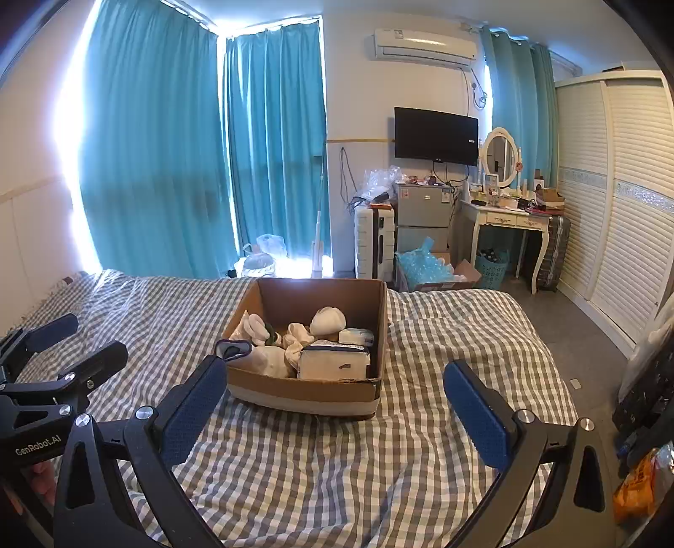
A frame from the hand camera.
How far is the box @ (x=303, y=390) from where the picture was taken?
Maybe 0.28m.

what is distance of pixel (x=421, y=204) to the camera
1.70m from the camera.

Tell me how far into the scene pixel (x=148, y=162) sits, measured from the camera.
The depth is 1.11m.

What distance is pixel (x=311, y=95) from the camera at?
1.78m.

